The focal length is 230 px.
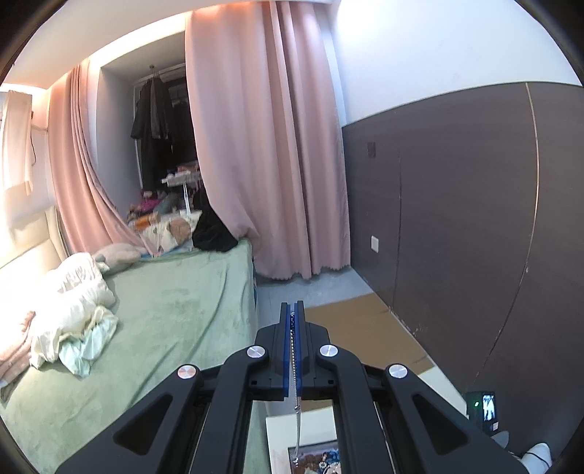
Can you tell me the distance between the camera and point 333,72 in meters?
1.32

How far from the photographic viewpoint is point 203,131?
1247 mm

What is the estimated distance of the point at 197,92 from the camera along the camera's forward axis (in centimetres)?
114.8

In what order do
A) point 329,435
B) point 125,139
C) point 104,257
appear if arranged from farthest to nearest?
point 125,139
point 104,257
point 329,435

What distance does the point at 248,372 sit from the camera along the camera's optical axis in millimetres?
69

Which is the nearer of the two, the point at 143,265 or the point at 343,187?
the point at 143,265

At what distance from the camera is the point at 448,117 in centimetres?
58.6

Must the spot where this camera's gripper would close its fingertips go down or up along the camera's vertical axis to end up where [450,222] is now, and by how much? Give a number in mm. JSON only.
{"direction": "up", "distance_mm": 144}

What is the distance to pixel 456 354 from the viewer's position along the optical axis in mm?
716

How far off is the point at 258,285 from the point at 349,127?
1445mm

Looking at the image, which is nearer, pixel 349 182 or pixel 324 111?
pixel 324 111

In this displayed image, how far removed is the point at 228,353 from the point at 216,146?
4.179 ft

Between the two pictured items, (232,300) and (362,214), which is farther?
(362,214)

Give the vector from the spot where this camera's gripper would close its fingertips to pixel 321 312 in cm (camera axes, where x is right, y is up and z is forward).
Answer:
(19.3, -38.3, 130.5)

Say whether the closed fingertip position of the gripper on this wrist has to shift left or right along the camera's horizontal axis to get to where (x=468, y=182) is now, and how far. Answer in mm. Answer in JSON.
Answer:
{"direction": "right", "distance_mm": 635}

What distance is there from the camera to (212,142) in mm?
1295

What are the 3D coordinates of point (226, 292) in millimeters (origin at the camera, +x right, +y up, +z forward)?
(-288, -190, 949)

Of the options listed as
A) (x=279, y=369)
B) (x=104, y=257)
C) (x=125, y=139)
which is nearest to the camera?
(x=279, y=369)

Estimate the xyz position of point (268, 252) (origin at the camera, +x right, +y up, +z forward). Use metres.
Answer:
(-0.182, -0.026, 1.715)

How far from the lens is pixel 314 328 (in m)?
0.10

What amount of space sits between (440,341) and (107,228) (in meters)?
2.41

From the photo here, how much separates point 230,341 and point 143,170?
1.90 metres

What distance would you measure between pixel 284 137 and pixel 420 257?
1136 millimetres

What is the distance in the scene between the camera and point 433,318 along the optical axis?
35.34 inches

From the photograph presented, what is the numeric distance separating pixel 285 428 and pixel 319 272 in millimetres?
1478

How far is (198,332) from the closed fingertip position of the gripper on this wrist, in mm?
708

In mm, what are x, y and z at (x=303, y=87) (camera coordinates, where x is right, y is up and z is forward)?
(82, 1142, 1283)
